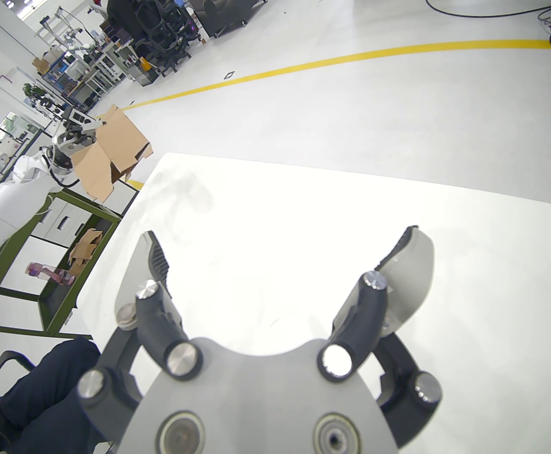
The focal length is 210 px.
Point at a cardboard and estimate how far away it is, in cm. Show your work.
Pixel: (119, 147)
Endpoints: (81, 182), (135, 126)
Size in pixels = √((135 - 81)² + (182 - 126)²) = 78 px
Real size ≈ 15.7 cm
Depth = focal length · real size / size in pixels = 210 · 15.7 / 78 = 42.3 cm
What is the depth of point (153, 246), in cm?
10.0
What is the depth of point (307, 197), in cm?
40.8
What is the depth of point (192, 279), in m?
0.449
